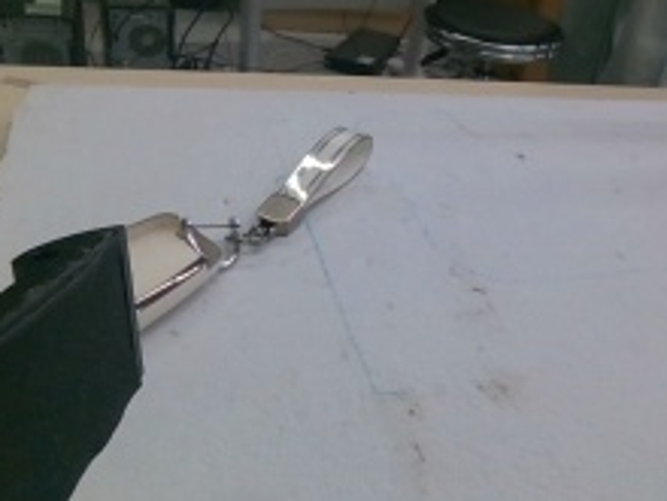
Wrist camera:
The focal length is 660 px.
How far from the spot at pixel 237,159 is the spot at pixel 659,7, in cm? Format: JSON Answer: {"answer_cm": 142.6}
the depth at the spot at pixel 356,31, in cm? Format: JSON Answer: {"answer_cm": 248.2}
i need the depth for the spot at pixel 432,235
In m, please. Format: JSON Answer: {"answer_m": 0.298}
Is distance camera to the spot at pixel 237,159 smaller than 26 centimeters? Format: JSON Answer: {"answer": false}
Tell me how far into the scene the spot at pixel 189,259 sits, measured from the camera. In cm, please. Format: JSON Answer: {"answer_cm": 24.6}
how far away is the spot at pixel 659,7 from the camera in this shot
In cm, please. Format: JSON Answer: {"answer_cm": 141.3}
